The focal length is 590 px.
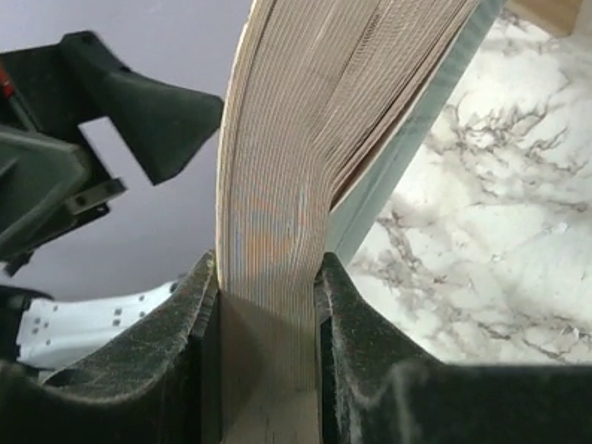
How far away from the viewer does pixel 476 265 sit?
1.451 feet

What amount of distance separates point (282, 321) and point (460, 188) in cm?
38.5

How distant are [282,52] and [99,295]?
0.768 meters

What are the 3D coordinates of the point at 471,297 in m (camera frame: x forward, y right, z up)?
(0.440, 0.132, -0.056)

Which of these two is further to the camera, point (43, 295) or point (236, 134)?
point (43, 295)

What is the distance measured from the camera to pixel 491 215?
44.0cm

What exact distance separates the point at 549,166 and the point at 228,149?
1.170 feet

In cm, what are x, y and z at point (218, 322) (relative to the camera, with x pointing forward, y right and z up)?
(12.4, -1.6, -2.1)

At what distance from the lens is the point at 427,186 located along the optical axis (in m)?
0.511

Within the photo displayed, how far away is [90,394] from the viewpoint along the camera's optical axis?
0.225 ft

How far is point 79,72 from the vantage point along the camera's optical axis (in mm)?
328

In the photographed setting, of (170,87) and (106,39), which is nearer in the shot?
(170,87)

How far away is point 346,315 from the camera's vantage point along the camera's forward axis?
100 millimetres

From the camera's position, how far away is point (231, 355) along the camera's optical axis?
0.396 ft

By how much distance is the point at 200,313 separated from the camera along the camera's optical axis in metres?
0.107

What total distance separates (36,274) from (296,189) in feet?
2.420

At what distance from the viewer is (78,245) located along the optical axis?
0.769m

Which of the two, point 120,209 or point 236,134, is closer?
point 236,134

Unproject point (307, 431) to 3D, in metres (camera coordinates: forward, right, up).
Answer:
(0.126, 0.003, -0.044)

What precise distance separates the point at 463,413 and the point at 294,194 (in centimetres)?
7.4

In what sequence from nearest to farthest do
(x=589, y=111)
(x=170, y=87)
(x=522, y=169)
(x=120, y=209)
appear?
(x=170, y=87)
(x=589, y=111)
(x=522, y=169)
(x=120, y=209)

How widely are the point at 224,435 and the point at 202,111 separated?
198 mm

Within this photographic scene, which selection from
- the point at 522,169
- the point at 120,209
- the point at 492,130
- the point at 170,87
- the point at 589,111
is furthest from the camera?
the point at 120,209
